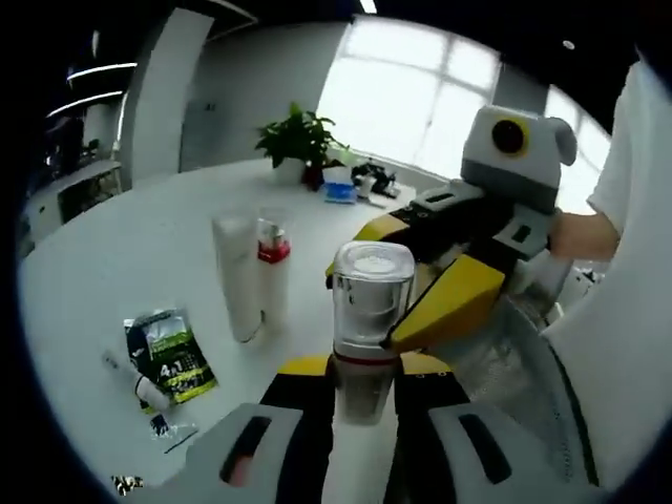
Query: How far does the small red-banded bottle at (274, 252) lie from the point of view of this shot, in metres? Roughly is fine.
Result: 0.23
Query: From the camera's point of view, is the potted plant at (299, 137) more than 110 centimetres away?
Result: No
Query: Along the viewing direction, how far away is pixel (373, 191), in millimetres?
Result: 1199
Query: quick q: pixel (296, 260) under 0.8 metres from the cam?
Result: Yes
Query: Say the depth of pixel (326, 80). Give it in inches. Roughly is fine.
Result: 72
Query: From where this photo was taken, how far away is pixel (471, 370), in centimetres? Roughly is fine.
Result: 21
